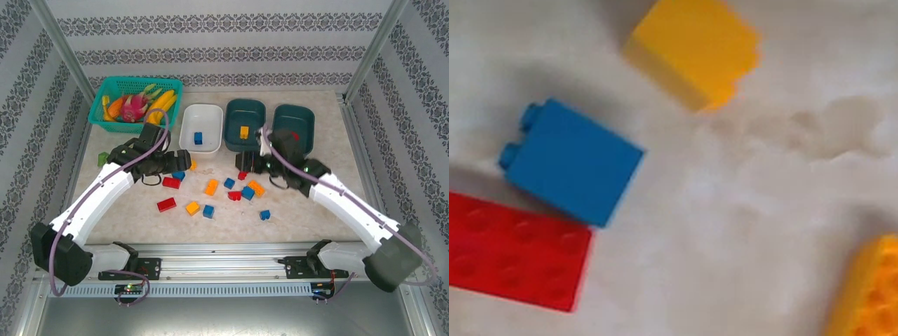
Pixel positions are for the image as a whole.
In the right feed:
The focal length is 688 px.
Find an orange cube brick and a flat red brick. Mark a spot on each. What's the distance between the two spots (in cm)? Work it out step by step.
Orange cube brick: pixel (693, 39), depth: about 24.8 cm
Flat red brick: pixel (493, 248), depth: about 23.8 cm
Gap across the image: about 10.2 cm
Depth gap = 24.8 - 23.8 = 1.0 cm
Distance = sqrt(gap across the image^2 + depth gap^2) = sqrt(10.2^2 + 1.0^2) = 10.2 cm
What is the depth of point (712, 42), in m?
0.249
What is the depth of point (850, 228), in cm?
29.7
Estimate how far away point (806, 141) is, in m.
0.292
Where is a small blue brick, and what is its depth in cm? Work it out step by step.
Position in the image: (573, 160)
Edge pixels: (521, 135), (624, 193)
Size in the image = sqrt((624 - 521)^2 + (193 - 135)^2) = 118 px
Physical size: about 4.0 cm
Depth = focal length * physical size / size in the image = 688 * 4.0 / 118 = 23.3 cm
